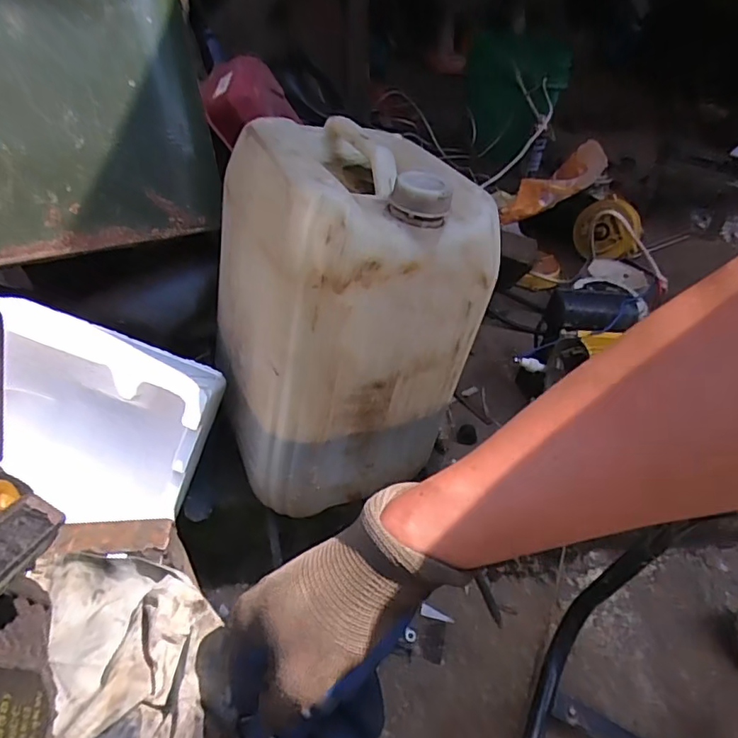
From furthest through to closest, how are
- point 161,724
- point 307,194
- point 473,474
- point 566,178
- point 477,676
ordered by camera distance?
point 566,178, point 477,676, point 307,194, point 161,724, point 473,474

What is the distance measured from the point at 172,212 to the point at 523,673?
0.702 m

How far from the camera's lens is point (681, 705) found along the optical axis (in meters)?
0.674

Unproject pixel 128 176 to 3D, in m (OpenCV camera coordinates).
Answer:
(-0.268, -0.214, 0.603)

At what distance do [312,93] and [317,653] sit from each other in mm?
1246

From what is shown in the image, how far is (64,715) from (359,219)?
1.202 ft

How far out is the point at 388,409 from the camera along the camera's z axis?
54.6cm

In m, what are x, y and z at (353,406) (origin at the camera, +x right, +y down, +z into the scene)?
(-0.015, 0.037, 0.526)

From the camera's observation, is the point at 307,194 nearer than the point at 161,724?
No

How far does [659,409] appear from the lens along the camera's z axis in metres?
0.206

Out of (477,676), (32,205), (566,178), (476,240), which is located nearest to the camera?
(476,240)

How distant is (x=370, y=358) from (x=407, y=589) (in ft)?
0.904

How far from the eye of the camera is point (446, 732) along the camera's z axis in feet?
2.070

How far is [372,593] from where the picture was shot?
24.3 cm

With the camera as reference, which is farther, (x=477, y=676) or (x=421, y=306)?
(x=477, y=676)

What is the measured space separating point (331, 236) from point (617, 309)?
513 mm

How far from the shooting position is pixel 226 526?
2.235ft

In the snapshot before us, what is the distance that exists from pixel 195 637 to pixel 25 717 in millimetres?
85

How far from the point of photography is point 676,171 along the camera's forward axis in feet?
4.658

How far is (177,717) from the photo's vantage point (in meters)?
0.281

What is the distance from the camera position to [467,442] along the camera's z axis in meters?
0.777

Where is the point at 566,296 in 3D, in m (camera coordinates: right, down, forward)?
(0.282, -0.104, 0.773)

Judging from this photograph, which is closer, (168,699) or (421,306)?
(168,699)
